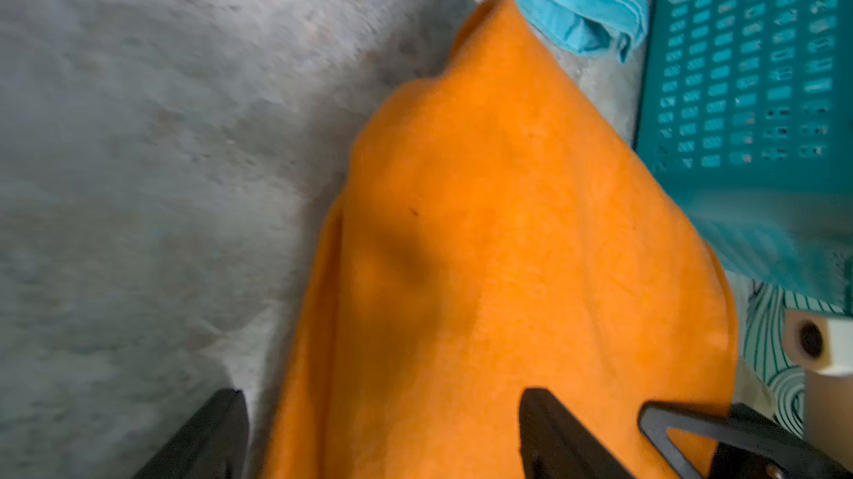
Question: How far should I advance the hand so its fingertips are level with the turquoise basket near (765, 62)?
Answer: 0.149 m

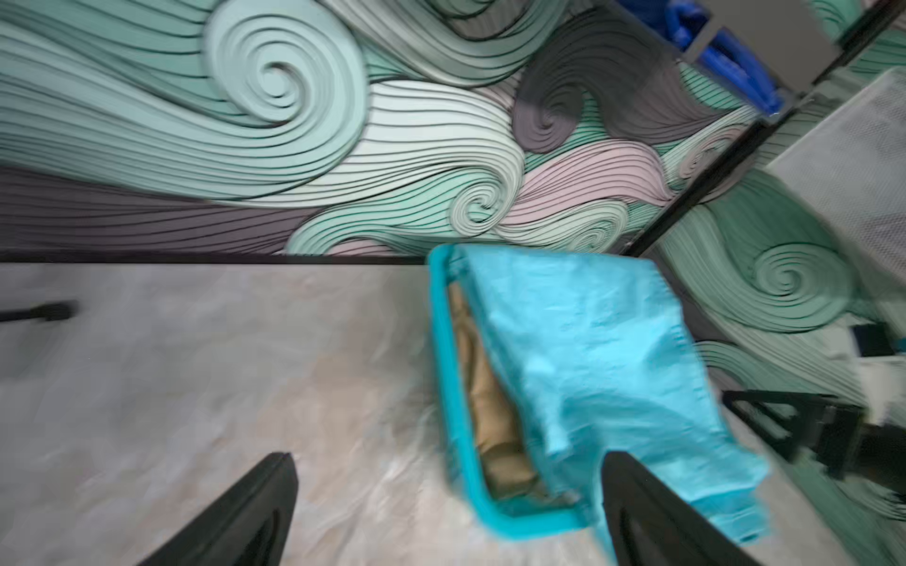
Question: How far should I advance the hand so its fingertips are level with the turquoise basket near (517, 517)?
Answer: 0.064 m

